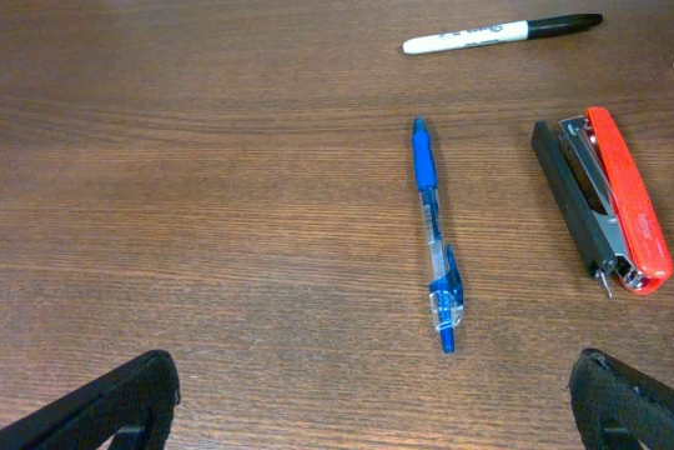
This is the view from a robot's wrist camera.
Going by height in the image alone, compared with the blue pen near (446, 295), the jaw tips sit lower.
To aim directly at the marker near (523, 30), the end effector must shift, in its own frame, up.
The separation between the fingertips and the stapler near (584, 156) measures 0.17 m.
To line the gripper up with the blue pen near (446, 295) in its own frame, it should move 0.03 m to the right and 0.04 m down.
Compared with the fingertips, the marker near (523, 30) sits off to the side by 0.10 m to the right.
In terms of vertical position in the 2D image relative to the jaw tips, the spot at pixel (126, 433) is further down.
